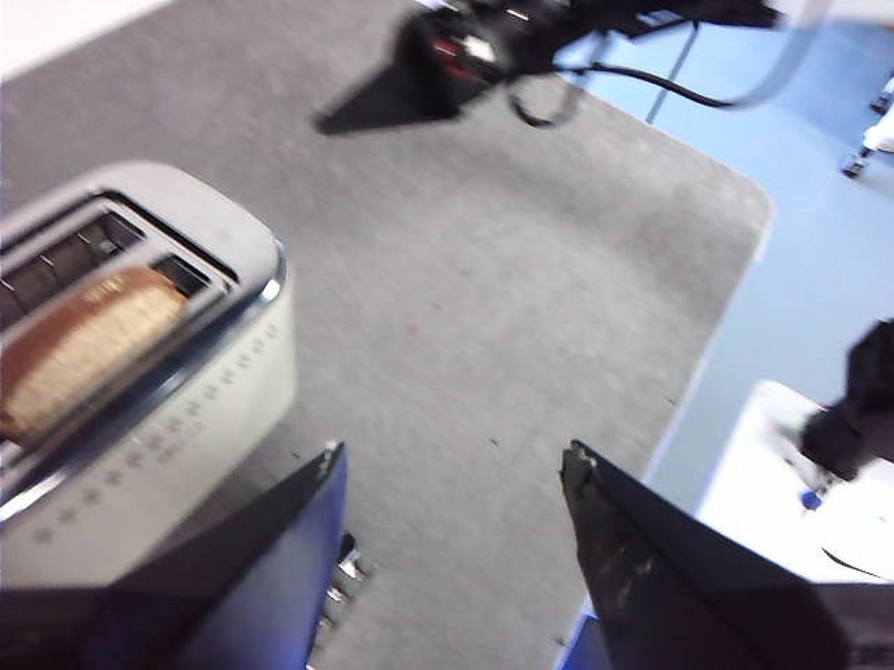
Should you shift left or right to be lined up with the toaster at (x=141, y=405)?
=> Going by the photo, left.
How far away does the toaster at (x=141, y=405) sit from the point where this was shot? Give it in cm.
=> Maybe 33.3 cm.
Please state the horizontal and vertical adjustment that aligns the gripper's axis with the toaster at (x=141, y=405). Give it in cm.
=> The gripper should go 16.5 cm left and 7.9 cm down.
